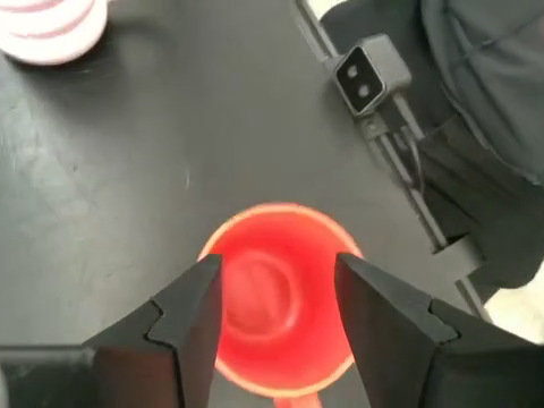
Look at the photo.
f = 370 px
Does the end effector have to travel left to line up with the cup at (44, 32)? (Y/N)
Y
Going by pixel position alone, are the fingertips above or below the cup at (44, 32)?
below
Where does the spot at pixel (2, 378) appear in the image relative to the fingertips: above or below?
below
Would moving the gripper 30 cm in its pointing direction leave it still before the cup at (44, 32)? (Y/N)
N
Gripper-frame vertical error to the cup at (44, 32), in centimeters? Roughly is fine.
8 cm up
